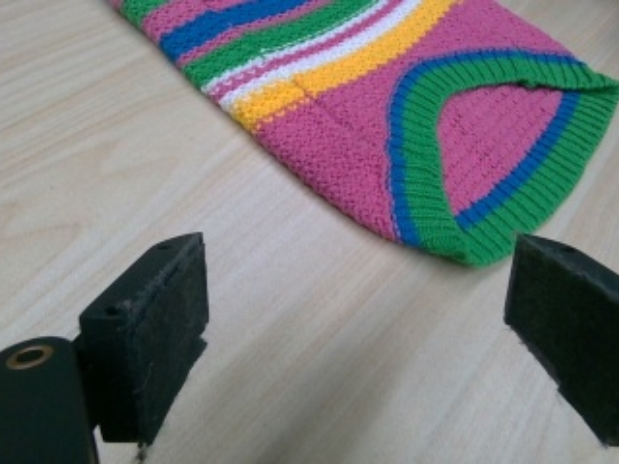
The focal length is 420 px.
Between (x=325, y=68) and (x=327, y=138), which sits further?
(x=325, y=68)

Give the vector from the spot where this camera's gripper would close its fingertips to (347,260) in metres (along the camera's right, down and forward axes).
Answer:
(0.001, 0.002, 0.037)

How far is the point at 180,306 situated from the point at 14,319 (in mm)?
80

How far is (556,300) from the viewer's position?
0.080 m

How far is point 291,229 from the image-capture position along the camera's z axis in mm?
154

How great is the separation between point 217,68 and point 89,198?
0.247 ft

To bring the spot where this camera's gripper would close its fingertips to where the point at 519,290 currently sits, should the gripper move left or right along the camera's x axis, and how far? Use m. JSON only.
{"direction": "right", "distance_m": 0.033}

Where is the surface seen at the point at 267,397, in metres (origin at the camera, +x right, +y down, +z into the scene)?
(-0.012, 0.049, 0.126)

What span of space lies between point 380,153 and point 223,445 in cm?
11.6

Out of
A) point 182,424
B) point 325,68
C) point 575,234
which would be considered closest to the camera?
point 182,424

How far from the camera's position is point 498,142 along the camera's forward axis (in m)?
0.183

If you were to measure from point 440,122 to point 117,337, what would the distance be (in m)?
0.164

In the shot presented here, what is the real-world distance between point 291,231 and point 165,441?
7.7cm

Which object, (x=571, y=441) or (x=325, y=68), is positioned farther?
(x=325, y=68)

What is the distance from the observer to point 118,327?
0.064m

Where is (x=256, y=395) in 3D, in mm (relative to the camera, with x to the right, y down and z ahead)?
(-16, 49, 125)

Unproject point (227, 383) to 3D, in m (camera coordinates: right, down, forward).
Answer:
(-0.025, 0.045, 0.126)

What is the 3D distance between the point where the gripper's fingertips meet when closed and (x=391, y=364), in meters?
0.043

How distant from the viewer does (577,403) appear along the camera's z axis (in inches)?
2.95

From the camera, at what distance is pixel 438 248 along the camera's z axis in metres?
0.147

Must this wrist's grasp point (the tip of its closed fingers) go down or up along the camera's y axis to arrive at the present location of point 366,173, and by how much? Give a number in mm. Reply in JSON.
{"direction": "up", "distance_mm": 30}

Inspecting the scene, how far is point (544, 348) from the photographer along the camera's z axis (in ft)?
0.274

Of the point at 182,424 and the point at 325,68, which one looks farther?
the point at 325,68

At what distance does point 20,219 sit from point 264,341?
0.304 feet

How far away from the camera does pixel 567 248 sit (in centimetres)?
8.5

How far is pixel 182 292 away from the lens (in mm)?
83

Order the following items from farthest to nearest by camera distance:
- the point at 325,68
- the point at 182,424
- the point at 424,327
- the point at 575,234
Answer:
the point at 325,68 → the point at 575,234 → the point at 424,327 → the point at 182,424
